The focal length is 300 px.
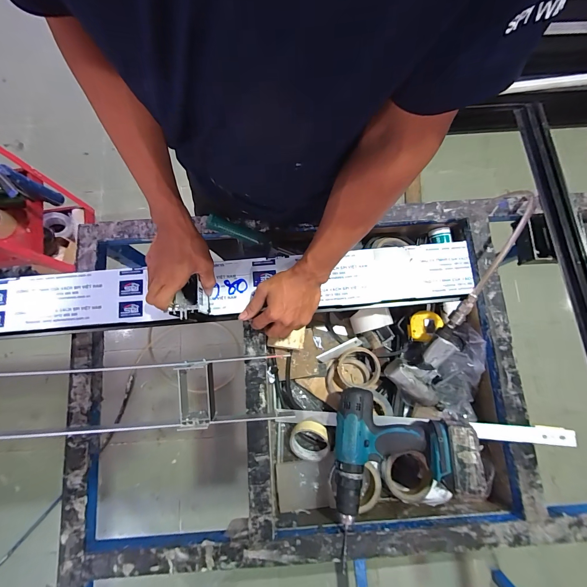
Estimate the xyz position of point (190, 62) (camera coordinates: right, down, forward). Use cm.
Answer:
(-8.1, -18.0, 23.2)

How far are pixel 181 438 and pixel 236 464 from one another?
10.65 inches

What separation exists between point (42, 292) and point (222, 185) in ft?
1.29

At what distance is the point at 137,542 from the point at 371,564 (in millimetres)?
1186

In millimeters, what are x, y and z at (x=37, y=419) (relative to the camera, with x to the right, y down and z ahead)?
(-1098, 541, 1273)

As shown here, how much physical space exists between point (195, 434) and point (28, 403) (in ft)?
2.39

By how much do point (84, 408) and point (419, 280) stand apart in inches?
26.61

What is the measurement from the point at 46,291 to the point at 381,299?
0.62 meters

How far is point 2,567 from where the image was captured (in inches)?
45.82

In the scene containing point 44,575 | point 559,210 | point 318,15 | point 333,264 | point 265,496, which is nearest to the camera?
point 318,15

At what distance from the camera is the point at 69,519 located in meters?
0.52

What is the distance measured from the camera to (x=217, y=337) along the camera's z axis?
1.33 metres

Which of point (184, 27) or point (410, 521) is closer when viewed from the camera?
point (184, 27)

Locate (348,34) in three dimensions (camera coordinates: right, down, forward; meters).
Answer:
(0.036, -0.172, 0.197)

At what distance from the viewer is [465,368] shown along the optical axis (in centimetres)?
60.8

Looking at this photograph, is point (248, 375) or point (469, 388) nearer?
point (248, 375)

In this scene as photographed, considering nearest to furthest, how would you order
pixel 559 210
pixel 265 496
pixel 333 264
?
pixel 333 264, pixel 265 496, pixel 559 210

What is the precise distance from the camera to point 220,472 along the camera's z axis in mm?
1226

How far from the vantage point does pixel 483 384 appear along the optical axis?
615 mm

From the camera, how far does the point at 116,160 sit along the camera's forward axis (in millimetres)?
1498

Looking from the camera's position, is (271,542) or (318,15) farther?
(271,542)

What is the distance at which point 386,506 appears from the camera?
2.031ft

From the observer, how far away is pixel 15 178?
95.1cm
